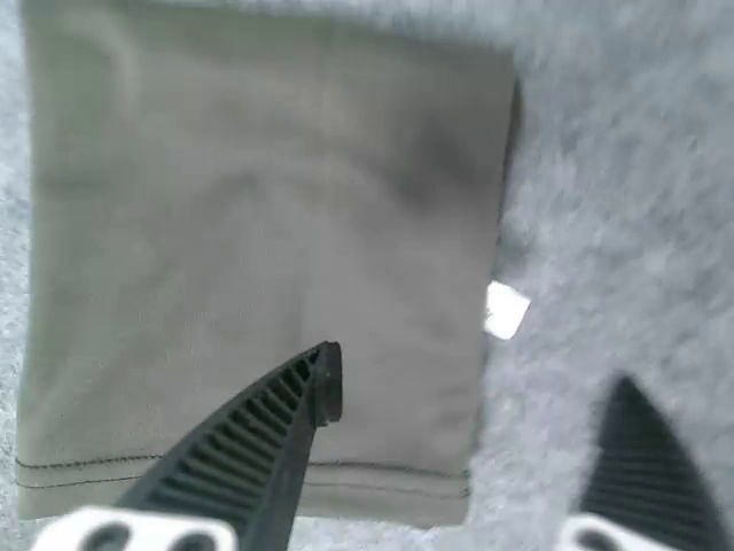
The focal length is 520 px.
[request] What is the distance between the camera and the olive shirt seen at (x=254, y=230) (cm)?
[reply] Somewhere near 18.8cm.
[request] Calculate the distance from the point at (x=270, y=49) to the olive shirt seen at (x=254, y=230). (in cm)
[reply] Just about 6.1cm.
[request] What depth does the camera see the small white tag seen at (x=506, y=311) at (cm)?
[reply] About 18.5cm from the camera.
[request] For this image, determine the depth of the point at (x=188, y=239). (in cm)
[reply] 19.1cm or so.
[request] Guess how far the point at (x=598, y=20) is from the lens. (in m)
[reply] The point at (x=598, y=20) sits about 0.160m away.
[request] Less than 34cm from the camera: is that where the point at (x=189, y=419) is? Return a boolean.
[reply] true
